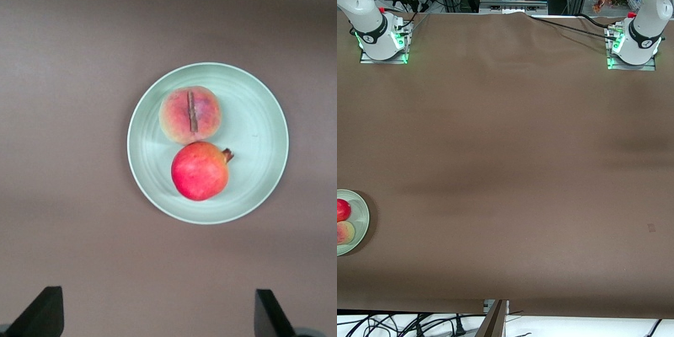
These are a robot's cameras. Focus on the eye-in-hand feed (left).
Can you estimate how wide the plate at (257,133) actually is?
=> ~22.5 cm
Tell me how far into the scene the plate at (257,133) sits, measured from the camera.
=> ~47.4 cm
